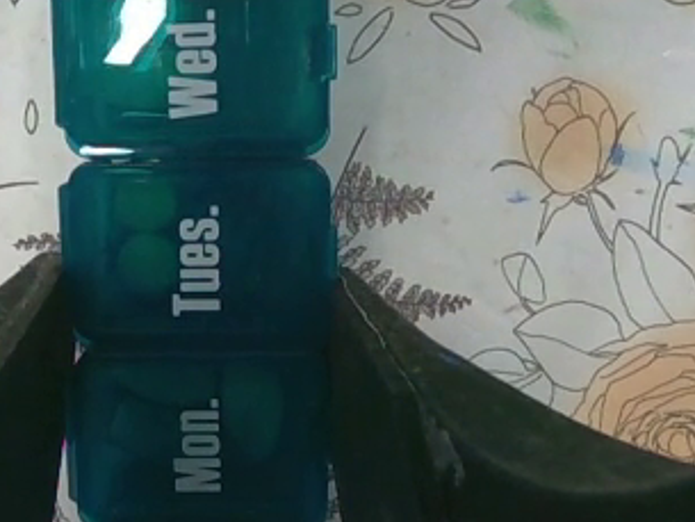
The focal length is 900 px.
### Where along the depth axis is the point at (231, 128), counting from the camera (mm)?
127

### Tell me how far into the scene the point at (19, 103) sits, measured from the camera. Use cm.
14.5

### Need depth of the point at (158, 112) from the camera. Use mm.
125

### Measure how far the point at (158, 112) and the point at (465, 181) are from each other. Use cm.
5.6

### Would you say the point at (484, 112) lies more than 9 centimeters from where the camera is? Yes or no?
Yes.

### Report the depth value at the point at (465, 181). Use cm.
15.5

